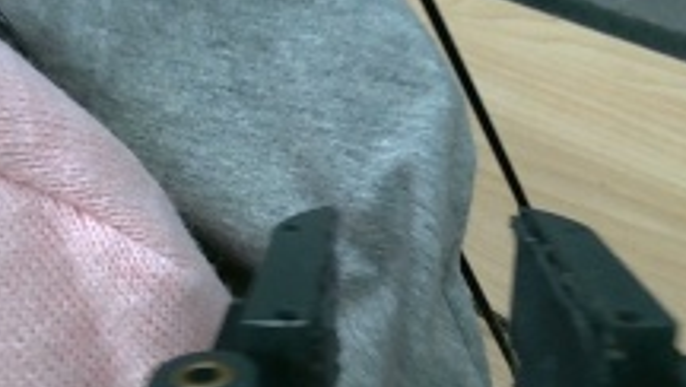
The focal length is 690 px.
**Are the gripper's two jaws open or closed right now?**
The jaws are open, with a clear gap between them.

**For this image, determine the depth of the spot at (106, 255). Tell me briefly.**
About 10.7cm.

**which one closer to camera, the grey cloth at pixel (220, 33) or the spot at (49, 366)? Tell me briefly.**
The spot at (49, 366).

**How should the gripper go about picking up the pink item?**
It looks like a soft knit, so pinch a fold of it gently and lift slowly to avoid snagging or stretching the stitches.

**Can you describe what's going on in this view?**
Two dark gripper jaws reach in from the bottom of the view, over a soft grey fabric item. A pink knitted piece lies to the left, and a light wood-grain surface shows on the right with a thin black line running across it. Part of a dark-edged grey object is visible in the top right corner.

